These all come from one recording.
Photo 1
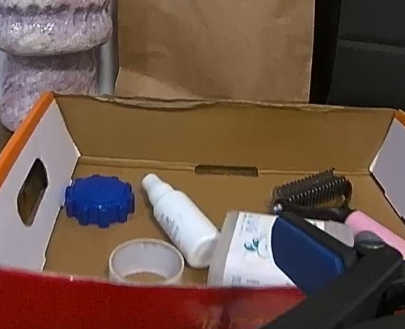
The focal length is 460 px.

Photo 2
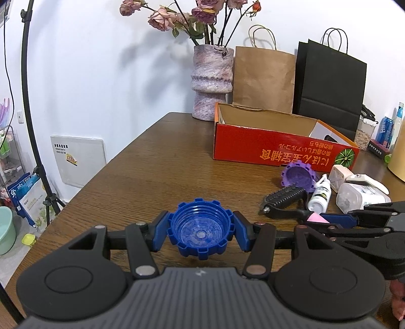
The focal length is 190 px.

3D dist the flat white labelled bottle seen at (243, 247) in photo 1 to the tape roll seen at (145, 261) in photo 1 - 6 centimeters.
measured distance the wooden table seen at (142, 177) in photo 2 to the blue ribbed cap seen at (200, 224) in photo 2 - 17 centimeters.
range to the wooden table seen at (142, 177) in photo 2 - 28 centimeters.
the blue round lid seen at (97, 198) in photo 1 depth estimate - 34 centimeters.
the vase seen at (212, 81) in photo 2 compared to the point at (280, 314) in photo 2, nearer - The point at (280, 314) in photo 2.
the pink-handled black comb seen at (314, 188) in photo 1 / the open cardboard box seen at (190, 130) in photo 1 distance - 12 centimeters.
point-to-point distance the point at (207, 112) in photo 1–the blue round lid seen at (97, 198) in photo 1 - 13 centimeters.
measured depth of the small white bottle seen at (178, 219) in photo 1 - 31 centimeters.
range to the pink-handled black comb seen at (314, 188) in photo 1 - 38 centimeters.
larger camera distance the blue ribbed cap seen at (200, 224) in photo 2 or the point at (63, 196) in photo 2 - The point at (63, 196) in photo 2.
